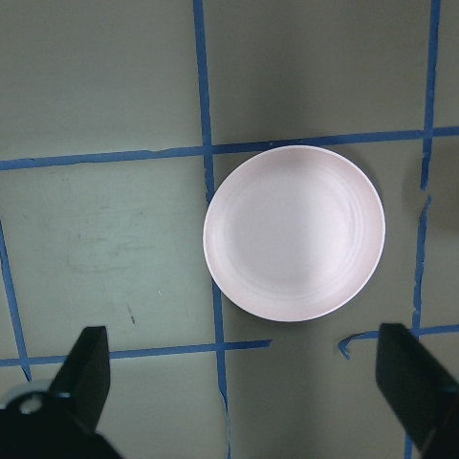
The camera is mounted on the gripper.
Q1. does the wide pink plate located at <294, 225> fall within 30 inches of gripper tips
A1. yes

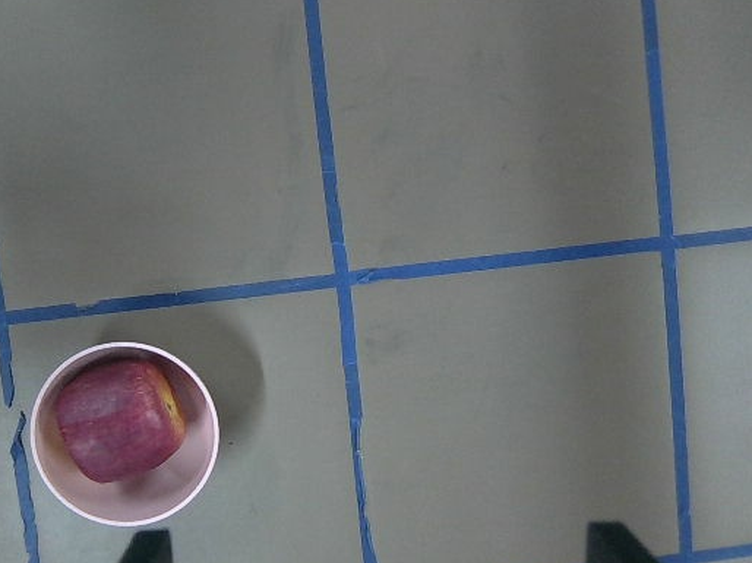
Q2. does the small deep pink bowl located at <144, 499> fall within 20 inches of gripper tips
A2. yes

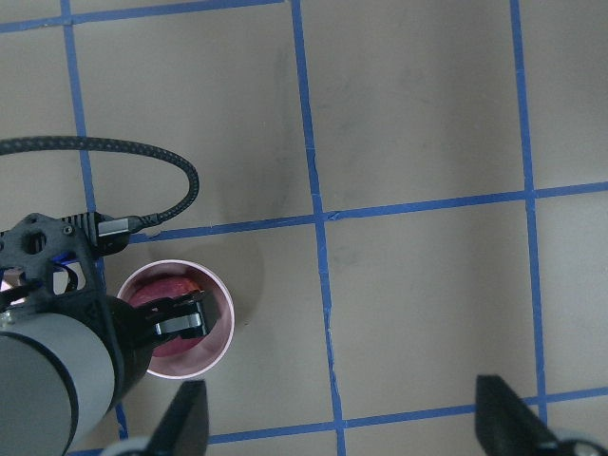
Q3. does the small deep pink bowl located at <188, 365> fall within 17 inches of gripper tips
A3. yes

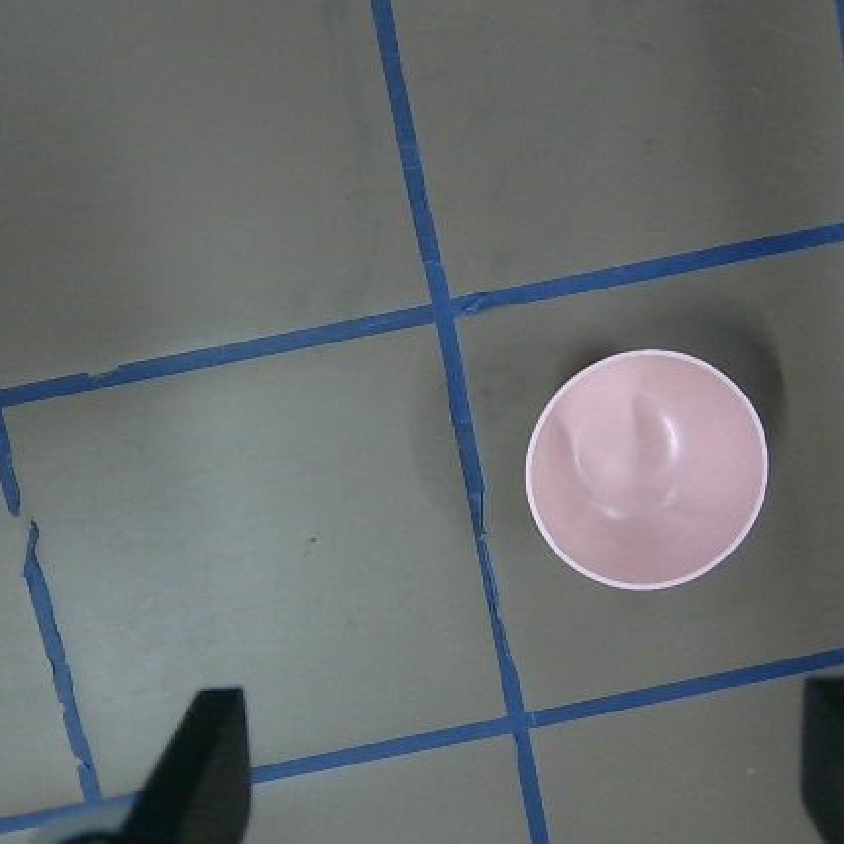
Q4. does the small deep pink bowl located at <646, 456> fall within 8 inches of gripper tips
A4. no

